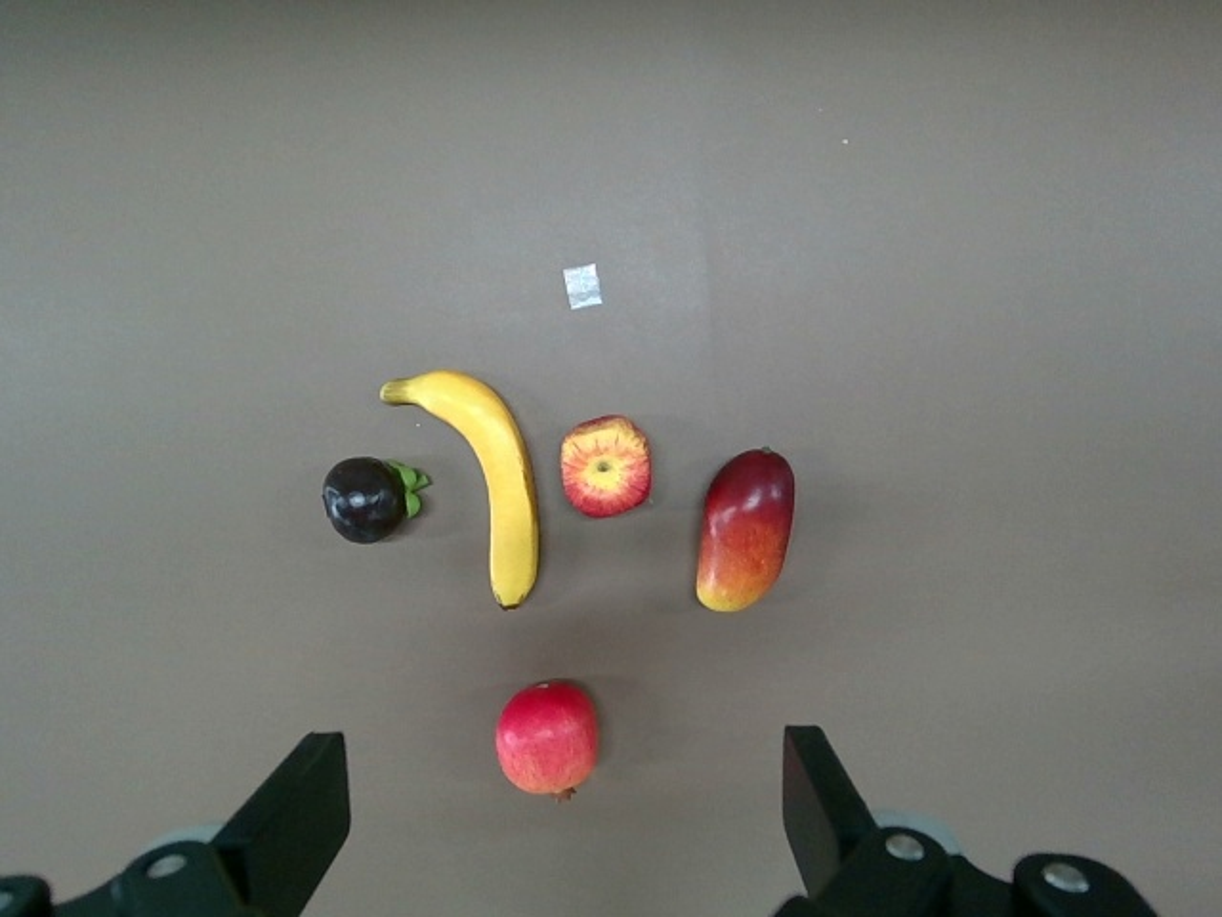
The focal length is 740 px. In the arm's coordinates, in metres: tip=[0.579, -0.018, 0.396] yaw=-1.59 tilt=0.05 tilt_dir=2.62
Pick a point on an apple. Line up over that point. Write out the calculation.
Apple: at (604, 449)
Where the gripper would land: (615, 491)
Offset right in the image ≈ -0.008 m
Offset up in the image ≈ 0.028 m
Image right, in the arm's axes = (cos(yaw), sin(yaw)) = (cos(-1.59), sin(-1.59)) = (-0.019, -1.000)
Image up, in the arm's axes = (-sin(yaw), cos(yaw)) = (1.000, -0.019)
Move = offset right * image right + offset up * image up = -0.008 * (-0.019, -1.000) + 0.028 * (1.000, -0.019) = (0.028, 0.007) m
Target = tip + move = (0.579, -0.018) + (0.028, 0.007) = (0.607, -0.011) m
Distance to move = sqrt(0.028^2 + 0.007^2) = 0.029 m
Lined up before the move (within 0.02 m)? 0.029 >= 0.02, so no
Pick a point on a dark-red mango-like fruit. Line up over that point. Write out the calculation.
Dark-red mango-like fruit: at (749, 501)
Where the gripper would land: (615, 491)
Offset right in the image ≈ 0.092 m
Offset up in the image ≈ -0.010 m
Image right, in the arm's axes = (cos(yaw), sin(yaw)) = (cos(-1.59), sin(-1.59)) = (-0.019, -1.000)
Image up, in the arm's axes = (-sin(yaw), cos(yaw)) = (1.000, -0.019)
Move = offset right * image right + offset up * image up = 0.092 * (-0.019, -1.000) + (-0.010) * (1.000, -0.019) = (-0.012, -0.092) m
Target = tip + move = (0.579, -0.018) + (-0.012, -0.092) = (0.567, -0.110) m
Distance to move = sqrt((-0.012)^2 + (-0.092)^2) = 0.093 m
Lined up before the move (within 0.02 m)? 0.093 >= 0.02, so no
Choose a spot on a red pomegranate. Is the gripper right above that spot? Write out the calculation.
Red pomegranate: at (548, 721)
Where the gripper would land: (615, 491)
Offset right in the image ≈ -0.051 m
Offset up in the image ≈ -0.168 m
Image right, in the arm's axes = (cos(yaw), sin(yaw)) = (cos(-1.59), sin(-1.59)) = (-0.019, -1.000)
Image up, in the arm's axes = (-sin(yaw), cos(yaw)) = (1.000, -0.019)
Move = offset right * image right + offset up * image up = -0.051 * (-0.019, -1.000) + (-0.168) * (1.000, -0.019) = (-0.167, 0.054) m
Target = tip + move = (0.579, -0.018) + (-0.167, 0.054) = (0.412, 0.036) m
Distance to move = sqrt((-0.167)^2 + 0.054^2) = 0.176 m
Lined up (within 0.02 m)? 0.176 >= 0.02, so no
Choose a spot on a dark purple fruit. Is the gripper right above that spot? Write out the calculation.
Dark purple fruit: at (371, 495)
Where the gripper would land: (615, 491)
Offset right in the image ≈ -0.171 m
Offset up in the image ≈ -0.002 m
Image right, in the arm's axes = (cos(yaw), sin(yaw)) = (cos(-1.59), sin(-1.59)) = (-0.019, -1.000)
Image up, in the arm's axes = (-sin(yaw), cos(yaw)) = (1.000, -0.019)
Move = offset right * image right + offset up * image up = -0.171 * (-0.019, -1.000) + (-0.002) * (1.000, -0.019) = (0.001, 0.171) m
Target = tip + move = (0.579, -0.018) + (0.001, 0.171) = (0.580, 0.153) m
Distance to move = sqrt(0.001^2 + 0.171^2) = 0.171 m
Lined up (within 0.02 m)? 0.171 >= 0.02, so no
